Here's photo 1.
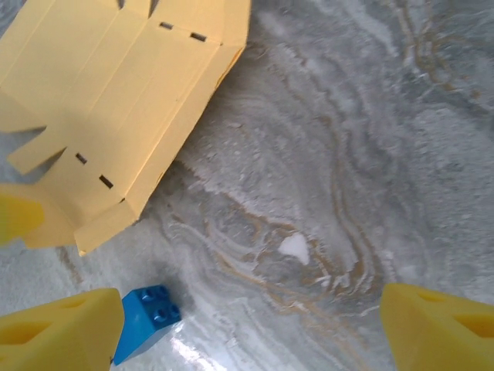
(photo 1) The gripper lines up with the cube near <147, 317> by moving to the left.
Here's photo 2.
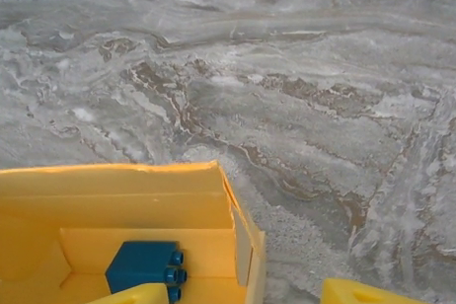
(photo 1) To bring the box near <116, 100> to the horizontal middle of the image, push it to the right.
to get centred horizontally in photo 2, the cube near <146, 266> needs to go right.
